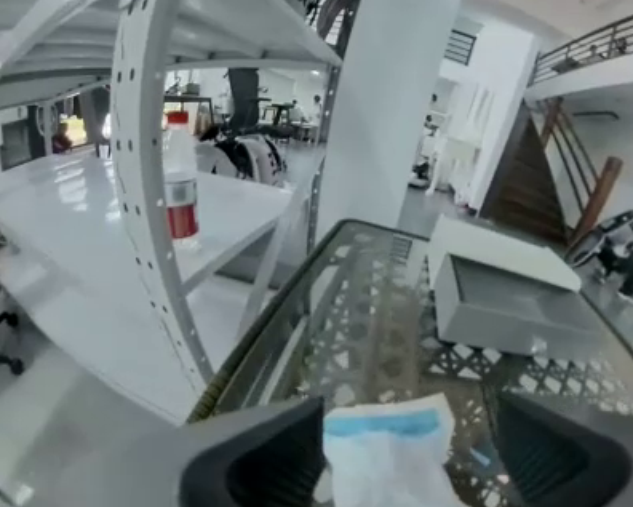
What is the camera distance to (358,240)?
1.468ft

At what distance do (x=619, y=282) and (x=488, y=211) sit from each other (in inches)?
65.78

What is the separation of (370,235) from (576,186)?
3.945 meters

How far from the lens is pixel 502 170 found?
2.089m

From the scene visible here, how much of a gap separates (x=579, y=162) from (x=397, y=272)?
4.153 m

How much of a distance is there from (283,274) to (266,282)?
1.404 ft

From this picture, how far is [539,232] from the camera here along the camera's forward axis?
7.238 ft

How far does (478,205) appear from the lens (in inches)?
90.51

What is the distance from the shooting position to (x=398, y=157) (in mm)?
526

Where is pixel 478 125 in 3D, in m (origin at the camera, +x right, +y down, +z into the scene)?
(1.832, -1.666, 2.381)

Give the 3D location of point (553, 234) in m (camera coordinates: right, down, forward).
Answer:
(2.997, -0.365, 2.167)

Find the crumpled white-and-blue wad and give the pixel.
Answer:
[390,490]

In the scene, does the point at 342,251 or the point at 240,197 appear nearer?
the point at 342,251

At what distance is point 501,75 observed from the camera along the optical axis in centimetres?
196.4

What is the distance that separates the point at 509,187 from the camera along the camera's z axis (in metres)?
2.531

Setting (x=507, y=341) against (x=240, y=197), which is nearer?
(x=507, y=341)

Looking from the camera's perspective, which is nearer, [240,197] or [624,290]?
[240,197]

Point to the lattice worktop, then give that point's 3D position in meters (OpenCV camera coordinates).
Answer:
(363, 339), at (0.049, 0.096, 0.258)

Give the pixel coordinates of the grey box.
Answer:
(513, 304)

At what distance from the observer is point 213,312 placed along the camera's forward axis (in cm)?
89.5
